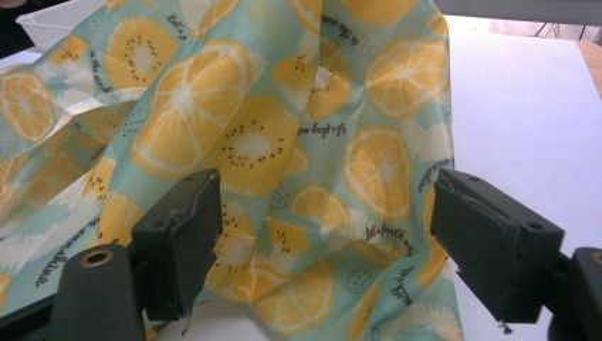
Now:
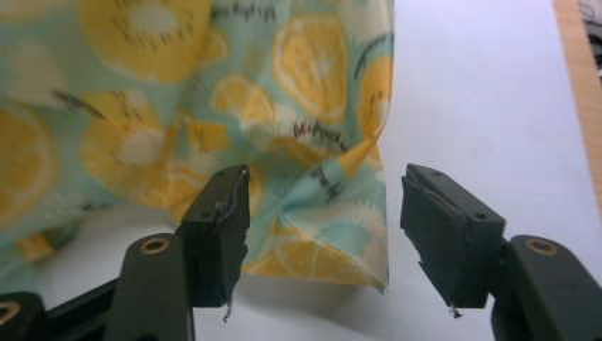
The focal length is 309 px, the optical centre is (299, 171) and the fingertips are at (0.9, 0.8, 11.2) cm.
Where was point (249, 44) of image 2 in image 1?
[325, 157]
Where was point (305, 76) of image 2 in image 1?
[372, 180]
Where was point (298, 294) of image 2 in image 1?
out of view
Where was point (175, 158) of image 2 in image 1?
[257, 254]
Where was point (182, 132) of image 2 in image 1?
[263, 231]
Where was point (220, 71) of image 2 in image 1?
[301, 181]
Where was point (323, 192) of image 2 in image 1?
[400, 303]
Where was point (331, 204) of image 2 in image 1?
[405, 310]
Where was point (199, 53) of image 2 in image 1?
[285, 166]
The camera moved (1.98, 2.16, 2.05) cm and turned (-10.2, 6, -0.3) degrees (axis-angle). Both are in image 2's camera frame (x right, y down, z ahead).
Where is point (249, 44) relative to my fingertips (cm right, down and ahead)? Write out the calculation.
Same point in image 1: (325, 157)
Lens distortion: small
With the camera's turn undone = (325, 157) rotated by (10.2, -6, 0.3) degrees = (293, 101)
Disparity in y = 101 - 44 = 57 px
Pixels from centre = 101 - 171 = -70 px
Depth = (focal length · move down - pixels from centre · move ahead) / disparity = (309 · 2.16 - (-70) · 2.05) / 57 = (667.44 - (-143.5)) / 57 = 810.94 / 57 = 14.2 cm
Right of the camera = (x - centre x) · depth / focal length = (249 - 299) · 14.2 / 309 = -2.3 cm
Down from the camera = (y - centre y) · depth / focal length = (44 - 171) · 14.2 / 309 = -5.8 cm
Offset = (right, down, depth) - fingertips = (-2.3, -5.8, 14.2) - (0.9, 0.8, 11.2) = (-3.2, -6.6, 3.0) cm
Between the fingers? no
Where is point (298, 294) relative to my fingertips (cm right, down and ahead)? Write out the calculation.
Same point in image 1: out of view, so can't triangulate
Estimated depth ≈ 14.0 cm
Right of the camera = (x - centre x) · depth / focal length = (298 - 299) · 14.0 / 309 = 0.0 cm
Down from the camera = (y - centre y) · depth / focal length = (294 - 171) · 14.0 / 309 = 5.6 cm
Offset = (right, down, depth) - fingertips = (0.0, 5.6, 14.0) - (0.9, 0.8, 11.2) = (-0.9, 4.8, 2.8) cm
Between the fingers? no
